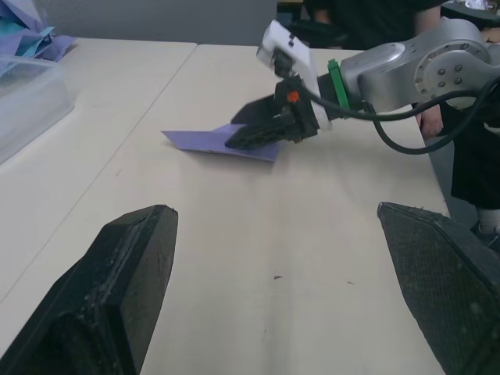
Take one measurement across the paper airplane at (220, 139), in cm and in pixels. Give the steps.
Physical size ≈ 3.3 cm
Opposite edges: (219, 153), (223, 125)
Size in the image = √((223 − 219)² + (153 − 125)²) = 28 px
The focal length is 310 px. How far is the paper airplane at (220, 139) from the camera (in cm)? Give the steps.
Depth = focal length × physical size ÷ size in the image = 310 × 3.3 ÷ 28 = 36.5 cm
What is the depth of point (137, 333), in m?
0.064
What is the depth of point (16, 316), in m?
0.232
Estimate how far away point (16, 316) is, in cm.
23.2
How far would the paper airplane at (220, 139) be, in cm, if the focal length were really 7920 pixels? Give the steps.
Depth = focal length × physical size ÷ size in the image = 7920 × 3.3 ÷ 28 = 933.4 cm
